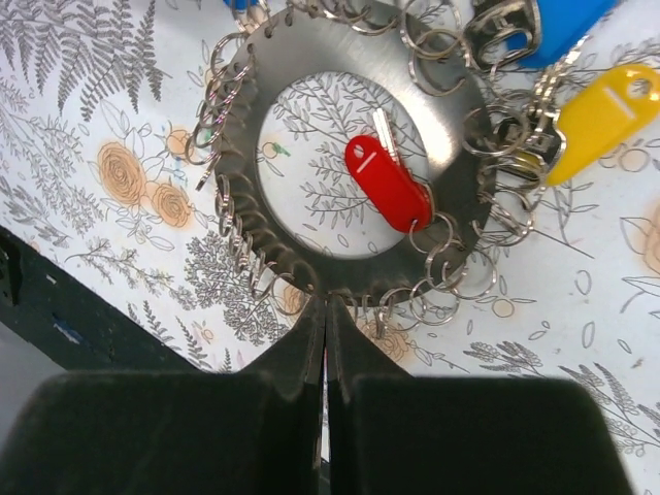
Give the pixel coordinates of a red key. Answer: (386, 185)
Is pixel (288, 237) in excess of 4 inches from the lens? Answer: Yes
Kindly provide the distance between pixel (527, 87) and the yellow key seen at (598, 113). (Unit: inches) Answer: Approximately 1.0 inches.
